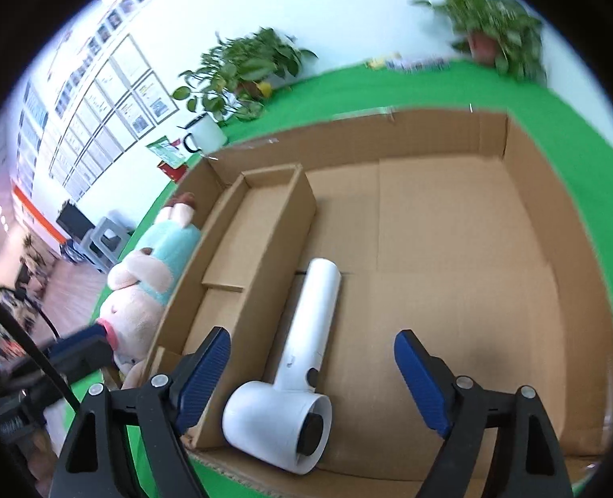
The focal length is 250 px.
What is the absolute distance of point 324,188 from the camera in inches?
11.84

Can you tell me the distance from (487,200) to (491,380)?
0.572 ft

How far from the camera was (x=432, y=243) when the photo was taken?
199mm

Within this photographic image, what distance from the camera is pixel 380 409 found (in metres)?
0.137

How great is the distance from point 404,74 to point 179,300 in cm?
77.5

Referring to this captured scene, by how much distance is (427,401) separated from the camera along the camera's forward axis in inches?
2.64

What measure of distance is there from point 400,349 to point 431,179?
0.703 ft

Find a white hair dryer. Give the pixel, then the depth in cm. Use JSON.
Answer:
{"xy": [298, 366], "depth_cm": 14.0}

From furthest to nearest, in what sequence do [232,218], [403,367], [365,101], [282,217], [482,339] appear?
[365,101] > [232,218] > [282,217] > [482,339] > [403,367]

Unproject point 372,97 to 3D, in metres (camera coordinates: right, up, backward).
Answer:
(0.149, 0.353, -0.478)

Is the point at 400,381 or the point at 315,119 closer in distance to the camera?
the point at 400,381

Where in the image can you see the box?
[506,138]

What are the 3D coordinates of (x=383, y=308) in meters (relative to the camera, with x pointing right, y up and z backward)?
(0.060, -0.047, -0.183)

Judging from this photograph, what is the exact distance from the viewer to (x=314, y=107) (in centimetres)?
54.5

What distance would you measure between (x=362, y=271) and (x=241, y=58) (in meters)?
0.830

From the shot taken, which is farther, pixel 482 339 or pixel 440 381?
pixel 482 339

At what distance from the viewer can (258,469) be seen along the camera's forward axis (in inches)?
3.92

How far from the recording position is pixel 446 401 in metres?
0.058

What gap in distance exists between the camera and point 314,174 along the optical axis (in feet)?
1.078
